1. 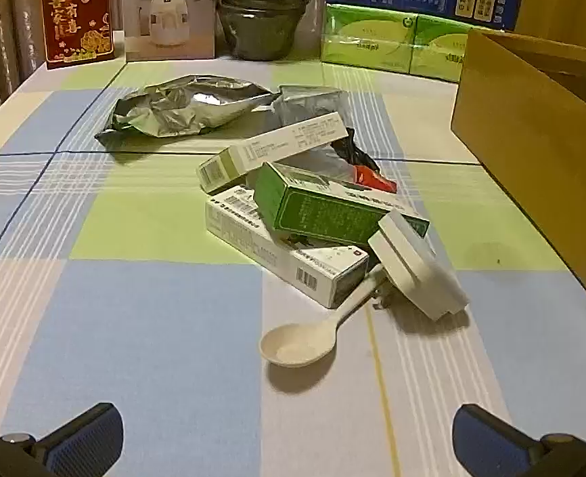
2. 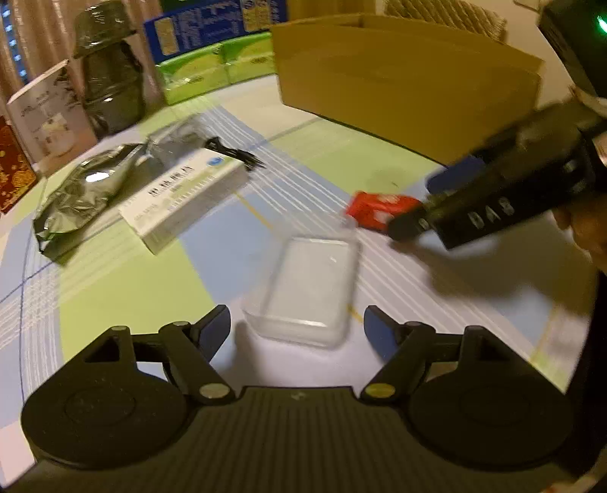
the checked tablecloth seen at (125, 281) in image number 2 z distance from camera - 0.209 metres.
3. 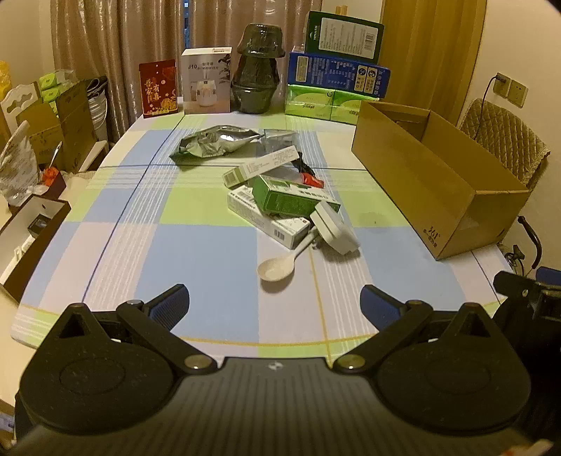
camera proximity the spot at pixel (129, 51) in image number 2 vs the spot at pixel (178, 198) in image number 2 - The spot at pixel (178, 198) in image number 2.
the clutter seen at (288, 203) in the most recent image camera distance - 0.335 metres.
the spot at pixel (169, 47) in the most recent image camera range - 1.265 metres.
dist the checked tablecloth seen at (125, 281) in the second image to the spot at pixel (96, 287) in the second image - 0.035 metres.
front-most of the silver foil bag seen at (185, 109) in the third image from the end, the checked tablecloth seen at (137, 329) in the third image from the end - The checked tablecloth.
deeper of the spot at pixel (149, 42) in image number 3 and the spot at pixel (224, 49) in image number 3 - The spot at pixel (149, 42) in image number 3.
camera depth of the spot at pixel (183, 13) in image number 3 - 1.104 metres.
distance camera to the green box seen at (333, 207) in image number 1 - 0.324 metres.
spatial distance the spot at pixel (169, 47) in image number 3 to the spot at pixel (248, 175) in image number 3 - 1.480 metres.
